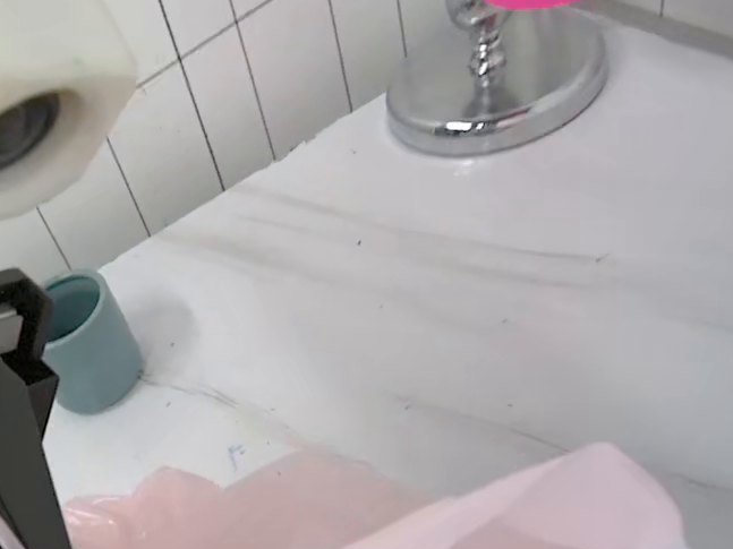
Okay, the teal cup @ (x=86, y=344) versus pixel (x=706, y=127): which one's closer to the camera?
the teal cup @ (x=86, y=344)
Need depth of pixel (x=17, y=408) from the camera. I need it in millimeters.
approximately 141 millimeters
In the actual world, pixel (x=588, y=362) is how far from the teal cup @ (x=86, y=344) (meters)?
approximately 0.297 meters
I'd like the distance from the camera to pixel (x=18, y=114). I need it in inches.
approximately 4.0 inches
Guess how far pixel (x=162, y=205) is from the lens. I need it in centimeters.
approximately 71.1 centimeters
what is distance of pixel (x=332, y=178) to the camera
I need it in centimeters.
approximately 66.4 centimeters
